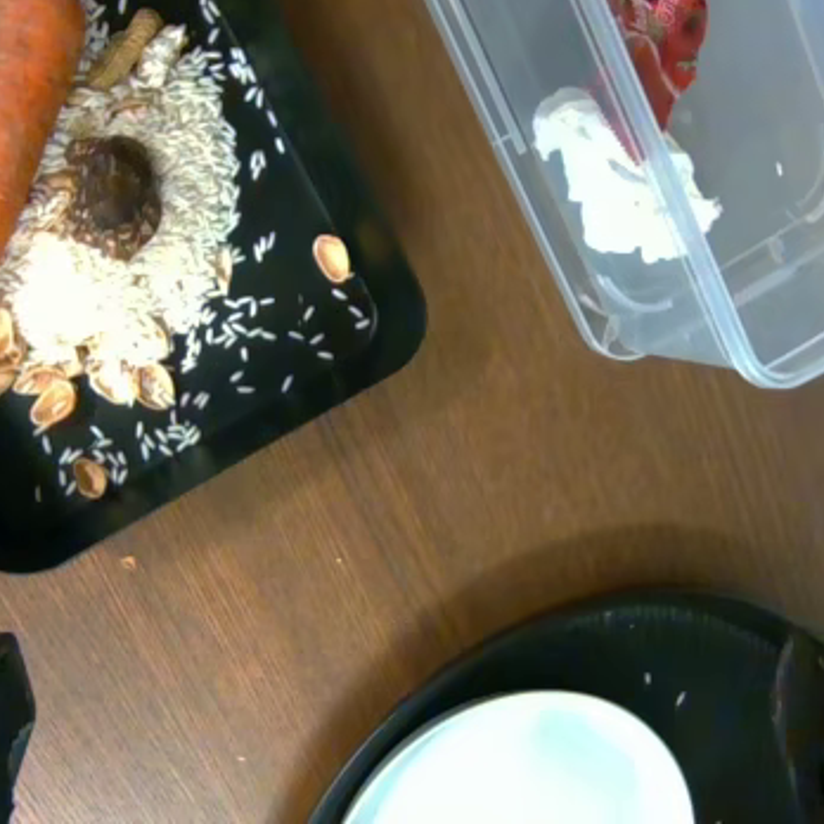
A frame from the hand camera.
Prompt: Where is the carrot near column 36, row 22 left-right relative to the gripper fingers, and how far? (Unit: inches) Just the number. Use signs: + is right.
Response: -5

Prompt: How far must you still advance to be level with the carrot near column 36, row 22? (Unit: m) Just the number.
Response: 0.22

